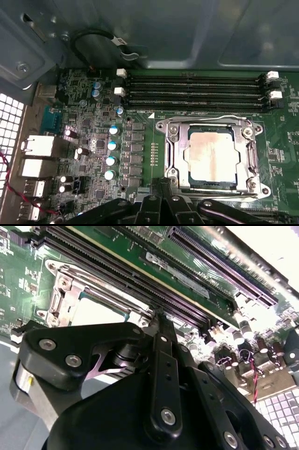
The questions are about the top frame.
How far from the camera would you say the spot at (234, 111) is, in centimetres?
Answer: 18 centimetres
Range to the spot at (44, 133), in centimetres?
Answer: 18 centimetres
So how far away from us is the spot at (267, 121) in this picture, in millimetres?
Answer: 181 millimetres
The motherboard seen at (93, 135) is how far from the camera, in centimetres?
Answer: 19 centimetres
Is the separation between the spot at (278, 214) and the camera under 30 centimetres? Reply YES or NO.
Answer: YES
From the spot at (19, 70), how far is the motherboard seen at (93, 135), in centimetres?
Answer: 8 centimetres
